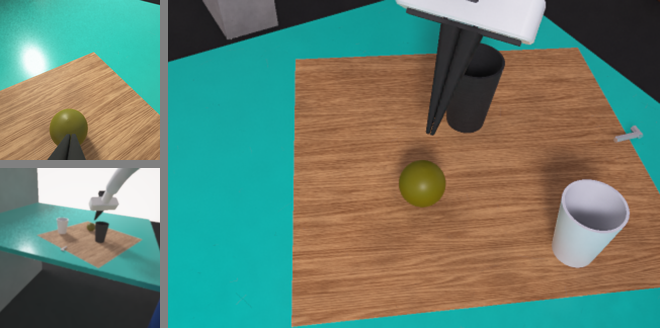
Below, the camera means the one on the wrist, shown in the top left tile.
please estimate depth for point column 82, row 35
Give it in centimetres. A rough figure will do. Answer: approx. 41 cm
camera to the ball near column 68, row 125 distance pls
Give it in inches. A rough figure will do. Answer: approx. 7 in
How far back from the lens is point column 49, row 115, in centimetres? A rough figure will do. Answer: approx. 25 cm
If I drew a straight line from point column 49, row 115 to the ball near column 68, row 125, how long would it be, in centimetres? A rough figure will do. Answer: approx. 8 cm
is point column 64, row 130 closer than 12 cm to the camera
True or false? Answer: false
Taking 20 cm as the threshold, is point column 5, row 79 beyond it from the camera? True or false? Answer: true
